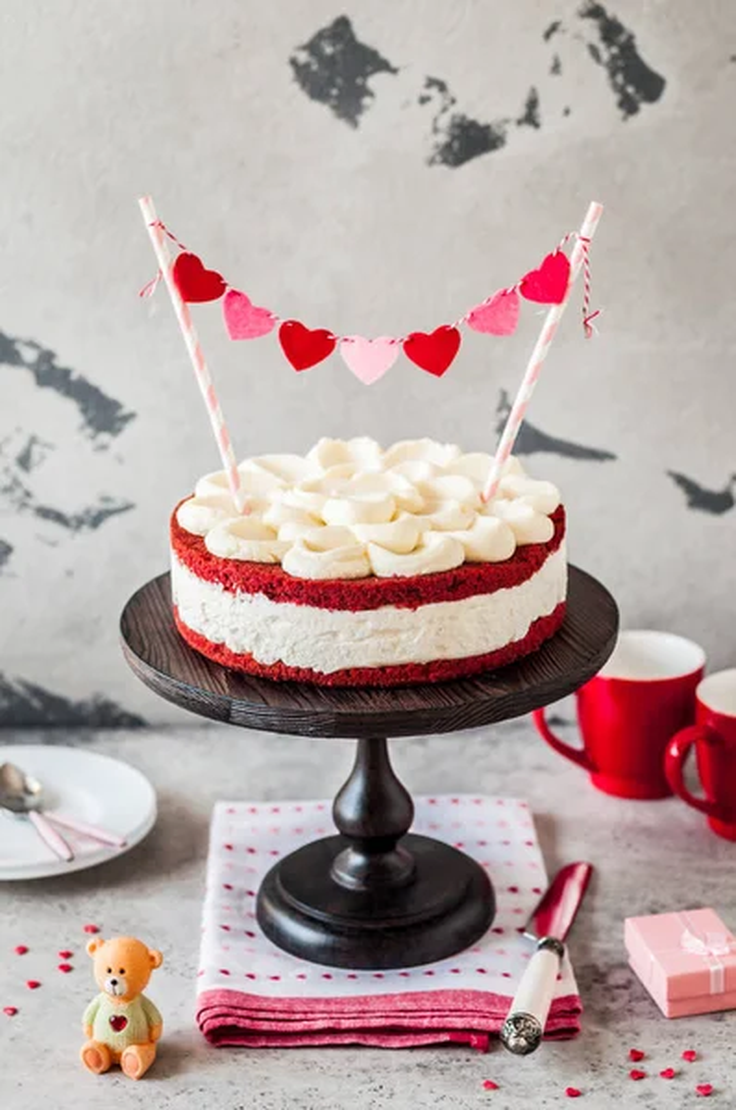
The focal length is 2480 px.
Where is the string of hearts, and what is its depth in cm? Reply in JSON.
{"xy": [381, 346], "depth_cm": 137.5}
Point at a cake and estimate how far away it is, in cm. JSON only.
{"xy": [370, 565], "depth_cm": 131.1}
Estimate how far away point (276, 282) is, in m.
1.579
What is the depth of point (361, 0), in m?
1.526
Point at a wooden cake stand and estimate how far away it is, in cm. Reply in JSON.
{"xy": [372, 809], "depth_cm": 142.4}
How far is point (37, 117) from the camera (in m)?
1.548
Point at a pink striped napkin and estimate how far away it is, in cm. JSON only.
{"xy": [365, 999], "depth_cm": 134.2}
